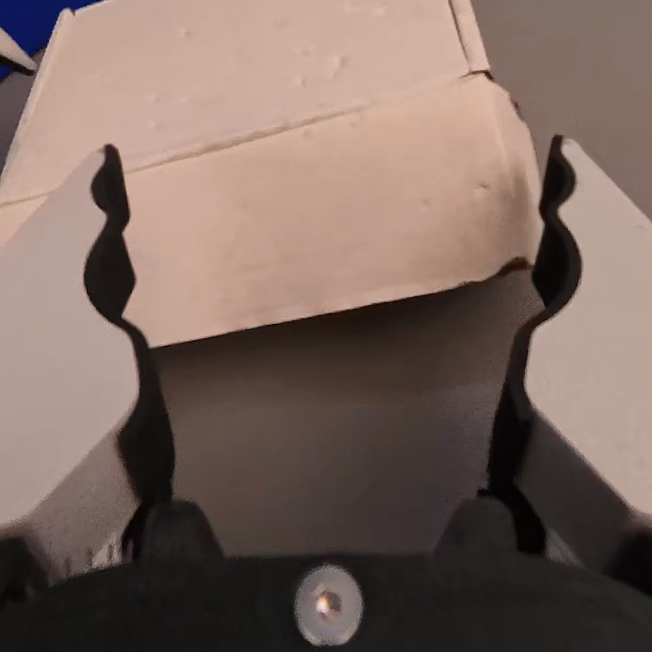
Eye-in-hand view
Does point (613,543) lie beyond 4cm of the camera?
yep

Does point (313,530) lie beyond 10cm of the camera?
yep

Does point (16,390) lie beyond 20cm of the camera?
nope

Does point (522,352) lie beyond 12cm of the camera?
nope

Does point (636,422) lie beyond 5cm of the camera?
yep

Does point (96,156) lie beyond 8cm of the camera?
yep

